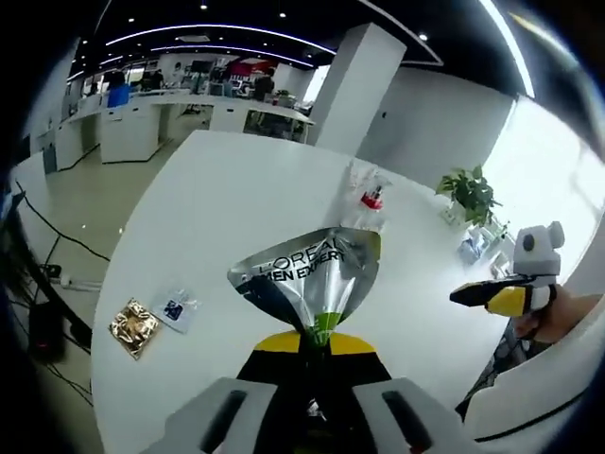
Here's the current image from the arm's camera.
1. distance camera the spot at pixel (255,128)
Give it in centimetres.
289.3cm
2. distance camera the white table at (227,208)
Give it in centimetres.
38.1cm
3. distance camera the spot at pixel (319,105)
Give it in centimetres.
239.1cm
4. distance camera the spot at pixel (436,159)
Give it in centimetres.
220.3cm
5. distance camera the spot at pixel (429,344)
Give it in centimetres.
28.3cm
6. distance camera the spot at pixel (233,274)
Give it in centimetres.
10.9cm
